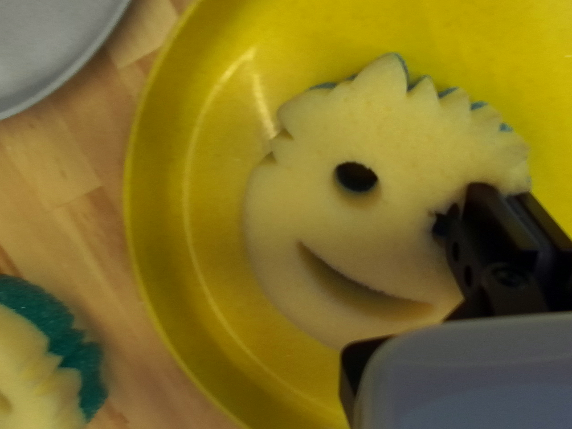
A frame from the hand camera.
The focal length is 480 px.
Weighing the blue underside at column 401, row 63 against the surface at column 40, row 427 for camera distance, the nearer is the blue underside at column 401, row 63.
Looking at the surface at column 489, row 42 and the surface at column 155, row 295, what sits nearer the lens is the surface at column 489, row 42.
Relative to the camera, the surface at column 249, row 219 sits at a depth of 178 millimeters.
distance from the surface at column 31, row 79 to the blue underside at column 401, row 63 is roughly 153 millimeters
The distance from the camera to the surface at column 72, row 180 is 225 millimeters.
